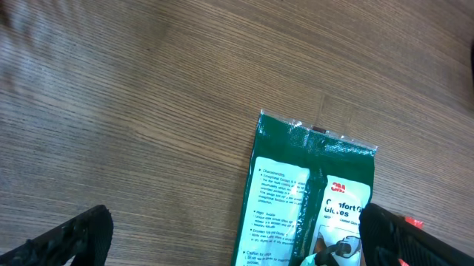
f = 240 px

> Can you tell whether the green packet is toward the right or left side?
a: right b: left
a
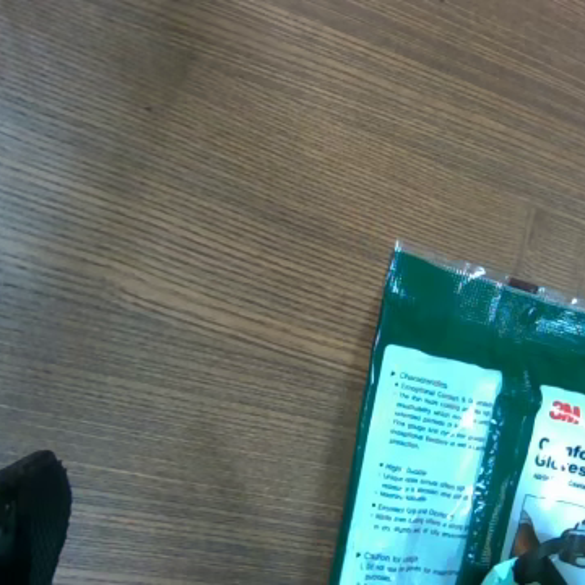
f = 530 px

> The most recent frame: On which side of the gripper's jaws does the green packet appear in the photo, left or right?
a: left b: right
b
